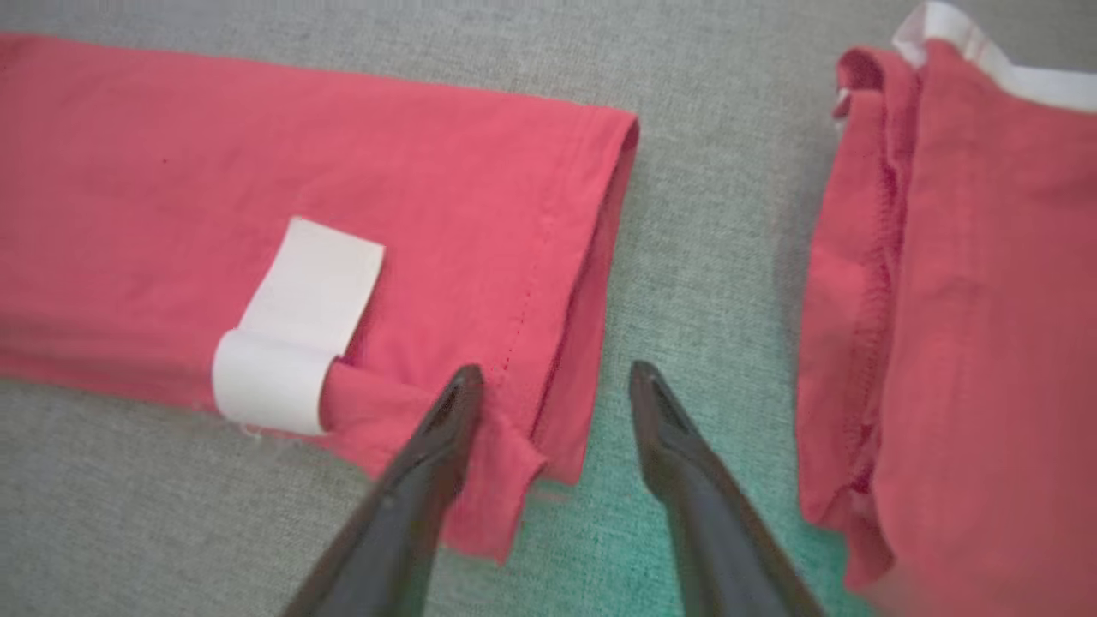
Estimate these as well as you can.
the white label real-world length (inches) = 2.3
the white label camera depth (inches) = 4.6
